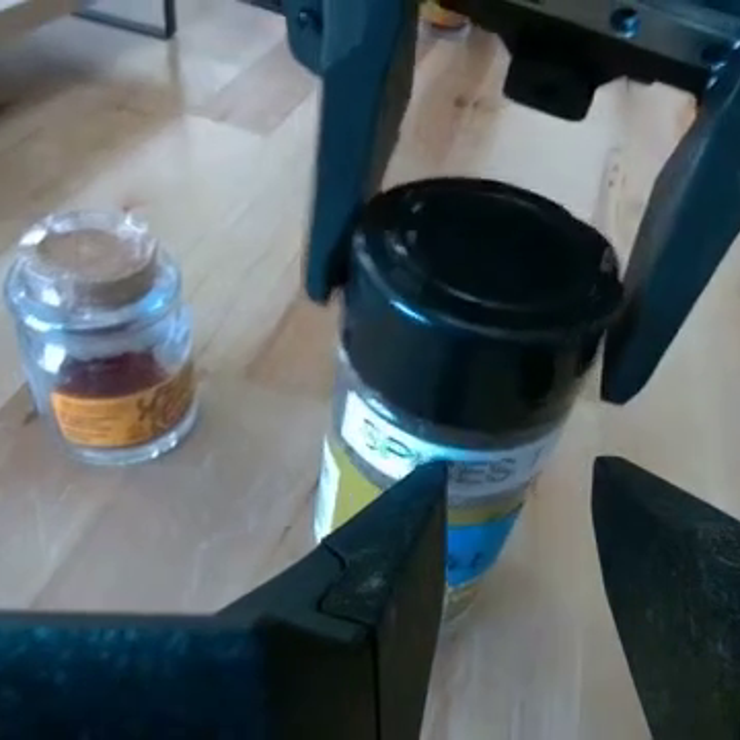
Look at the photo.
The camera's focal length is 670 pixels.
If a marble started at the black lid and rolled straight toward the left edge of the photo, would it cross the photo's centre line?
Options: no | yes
yes
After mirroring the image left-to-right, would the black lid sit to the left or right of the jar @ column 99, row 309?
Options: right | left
left
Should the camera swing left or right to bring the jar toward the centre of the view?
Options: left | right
left
